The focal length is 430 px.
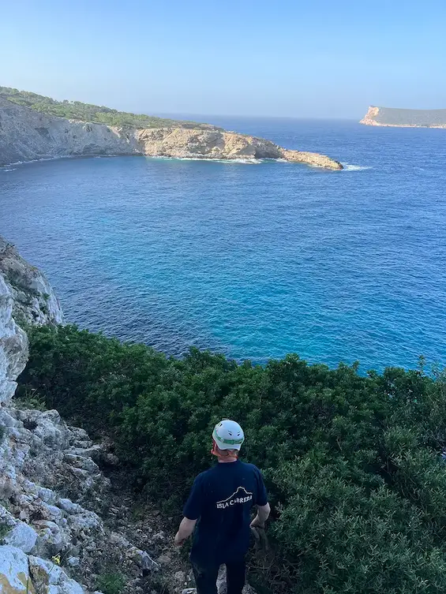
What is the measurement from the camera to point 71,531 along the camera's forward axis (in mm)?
8289

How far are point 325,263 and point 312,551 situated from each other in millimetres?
43939

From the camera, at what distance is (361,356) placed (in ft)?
105

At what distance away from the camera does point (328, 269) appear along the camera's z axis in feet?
158

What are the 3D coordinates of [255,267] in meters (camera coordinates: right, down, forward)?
(3.71, -3.44, 48.78)

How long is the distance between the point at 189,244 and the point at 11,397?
44.9 m

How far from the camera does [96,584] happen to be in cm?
736

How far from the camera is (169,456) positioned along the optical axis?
11969 mm

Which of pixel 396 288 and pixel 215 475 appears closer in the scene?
pixel 215 475

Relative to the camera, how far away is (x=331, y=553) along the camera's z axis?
25.4ft

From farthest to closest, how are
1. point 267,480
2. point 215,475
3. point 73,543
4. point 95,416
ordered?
point 95,416, point 267,480, point 73,543, point 215,475

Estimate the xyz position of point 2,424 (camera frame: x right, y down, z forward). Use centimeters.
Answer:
(-529, 305, 1022)

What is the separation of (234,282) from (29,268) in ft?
76.6

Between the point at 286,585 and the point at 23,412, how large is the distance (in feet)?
25.8

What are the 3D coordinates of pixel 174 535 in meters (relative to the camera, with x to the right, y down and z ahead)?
(-1.18, 5.76, 10.28)

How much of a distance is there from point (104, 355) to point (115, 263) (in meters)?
34.5

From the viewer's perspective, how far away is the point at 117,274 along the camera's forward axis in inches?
1831

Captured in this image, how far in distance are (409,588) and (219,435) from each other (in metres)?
4.55

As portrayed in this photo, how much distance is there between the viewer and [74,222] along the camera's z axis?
6419 cm

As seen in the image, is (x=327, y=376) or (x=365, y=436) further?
(x=327, y=376)

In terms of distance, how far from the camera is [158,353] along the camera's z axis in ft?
60.5

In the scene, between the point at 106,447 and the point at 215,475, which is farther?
the point at 106,447

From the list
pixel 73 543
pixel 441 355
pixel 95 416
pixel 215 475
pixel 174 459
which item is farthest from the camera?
pixel 441 355
